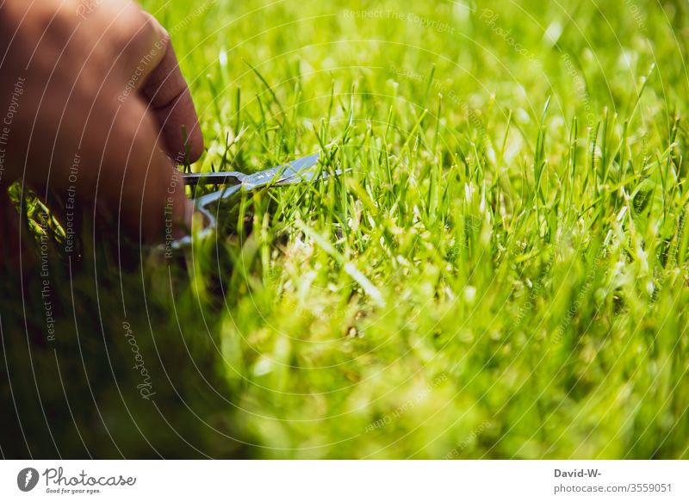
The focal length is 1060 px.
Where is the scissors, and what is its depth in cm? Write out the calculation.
Pixel: (247, 185)
Opposite edges: (171, 244), (318, 159)
Span in the image = √((318 - 171)² + (244 - 159)²) = 170 px
Actual span ≈ 7.0 cm
Distance = focal length · actual span / span in the image = 1060 · 7.0 / 170 = 43.6 cm
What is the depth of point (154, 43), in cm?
40.0
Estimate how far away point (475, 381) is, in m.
0.369
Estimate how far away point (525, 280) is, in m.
0.404
